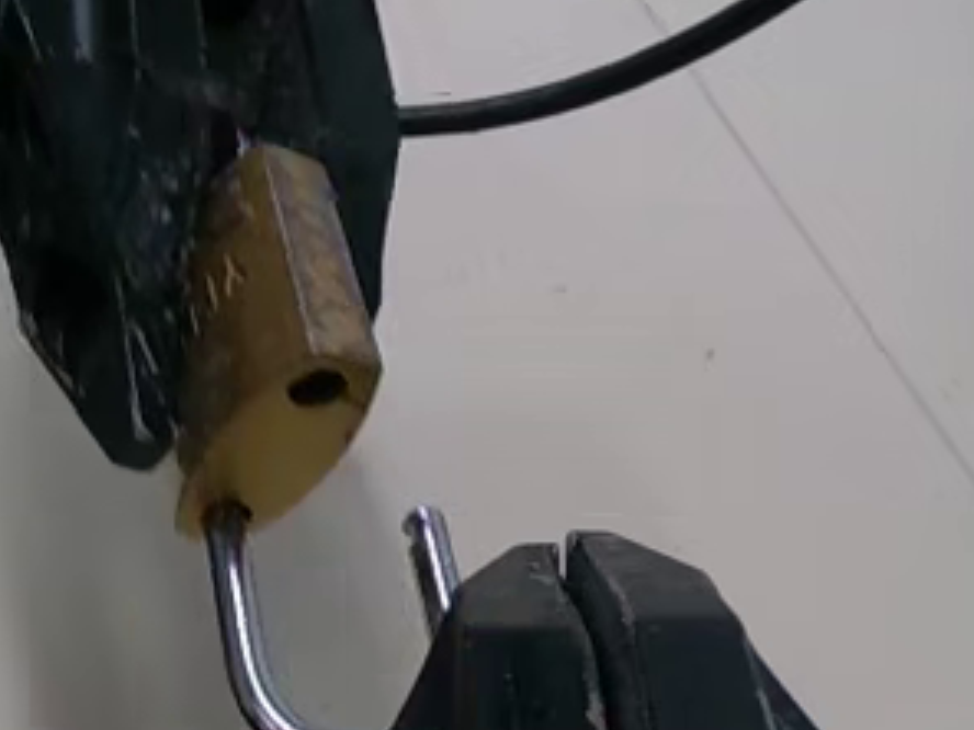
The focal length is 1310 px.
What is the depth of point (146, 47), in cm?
10.7
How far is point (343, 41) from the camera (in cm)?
13.8
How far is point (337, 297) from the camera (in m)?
0.099
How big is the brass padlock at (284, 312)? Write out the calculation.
True size: about 3.0 cm
Endpoints: (272, 522), (294, 151)
Apparent size = sqrt((294 - 272)^2 + (522 - 151)^2) = 372 px
